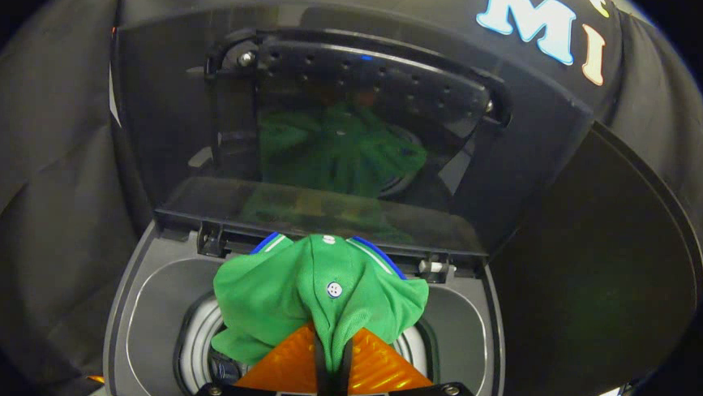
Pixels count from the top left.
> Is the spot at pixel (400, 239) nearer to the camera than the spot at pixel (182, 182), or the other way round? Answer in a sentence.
The spot at pixel (182, 182) is closer.
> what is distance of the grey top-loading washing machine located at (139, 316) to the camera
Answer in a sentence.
Its depth is about 15.7 cm.
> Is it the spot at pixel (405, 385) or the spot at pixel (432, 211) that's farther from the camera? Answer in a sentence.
That would be the spot at pixel (432, 211).
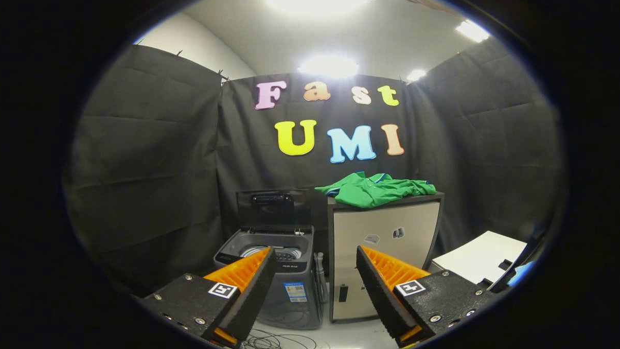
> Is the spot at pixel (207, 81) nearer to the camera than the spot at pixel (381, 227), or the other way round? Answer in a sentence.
The spot at pixel (381, 227) is closer.
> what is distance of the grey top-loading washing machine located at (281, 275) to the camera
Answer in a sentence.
Its depth is about 50.7 cm.
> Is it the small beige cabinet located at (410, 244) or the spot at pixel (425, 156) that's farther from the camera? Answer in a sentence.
That would be the spot at pixel (425, 156).
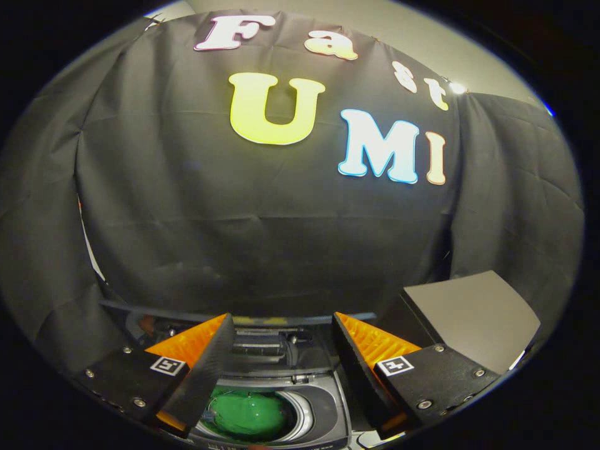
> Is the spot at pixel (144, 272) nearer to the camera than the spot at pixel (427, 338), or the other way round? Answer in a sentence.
The spot at pixel (427, 338) is closer.
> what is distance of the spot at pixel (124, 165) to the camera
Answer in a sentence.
Its depth is about 40.5 cm.
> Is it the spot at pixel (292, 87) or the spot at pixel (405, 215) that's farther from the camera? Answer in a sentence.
That would be the spot at pixel (405, 215).
